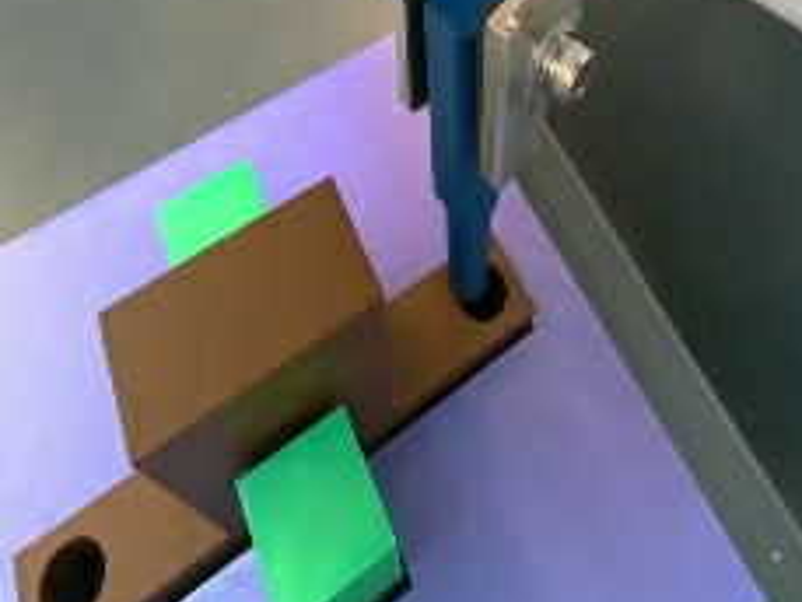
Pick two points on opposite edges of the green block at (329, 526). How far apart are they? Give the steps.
True size ≈ 2.9 cm
Opposite edges: (261, 553), (379, 507)
Apparent size = sqrt((379 - 261)^2 + (553 - 507)^2) = 127 px
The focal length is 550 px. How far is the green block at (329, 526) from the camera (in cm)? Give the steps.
Distance from the camera = focal length * true size / apparent size = 550 * 2.9 / 127 = 12.6 cm
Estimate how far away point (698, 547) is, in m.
0.183
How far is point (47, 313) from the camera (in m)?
0.208
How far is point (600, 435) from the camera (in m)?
0.197
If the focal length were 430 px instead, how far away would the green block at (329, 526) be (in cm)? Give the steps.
Distance from the camera = focal length * true size / apparent size = 430 * 2.9 / 127 = 9.8 cm
